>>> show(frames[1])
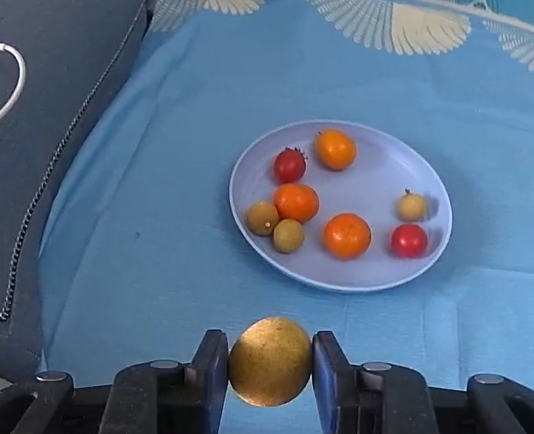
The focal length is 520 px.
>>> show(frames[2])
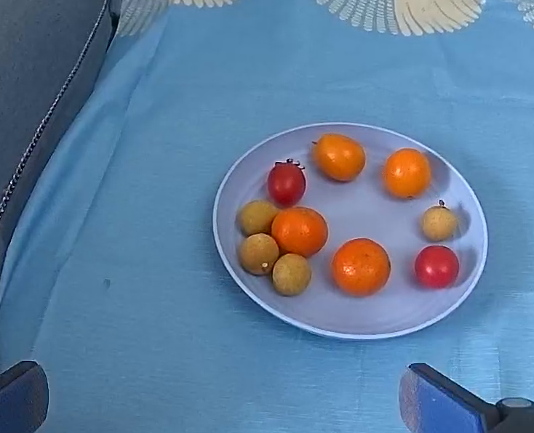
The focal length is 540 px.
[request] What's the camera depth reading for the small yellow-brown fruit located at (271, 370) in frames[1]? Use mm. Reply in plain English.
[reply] 125 mm.
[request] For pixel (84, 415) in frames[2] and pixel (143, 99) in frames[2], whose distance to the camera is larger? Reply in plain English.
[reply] Pixel (143, 99) in frames[2] is the more distant one.
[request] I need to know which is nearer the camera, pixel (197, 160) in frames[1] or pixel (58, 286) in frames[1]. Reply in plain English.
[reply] Pixel (58, 286) in frames[1] is closer.
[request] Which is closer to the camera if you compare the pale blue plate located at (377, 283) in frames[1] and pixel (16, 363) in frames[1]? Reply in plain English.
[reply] Pixel (16, 363) in frames[1] is the nearer one.
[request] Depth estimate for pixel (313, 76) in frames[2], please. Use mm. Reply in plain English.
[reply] About 519 mm from the camera.
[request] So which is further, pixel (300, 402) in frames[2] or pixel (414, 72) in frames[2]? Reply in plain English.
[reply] Pixel (414, 72) in frames[2] is the more distant one.
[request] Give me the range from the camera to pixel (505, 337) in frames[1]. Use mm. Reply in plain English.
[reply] It's 388 mm away.
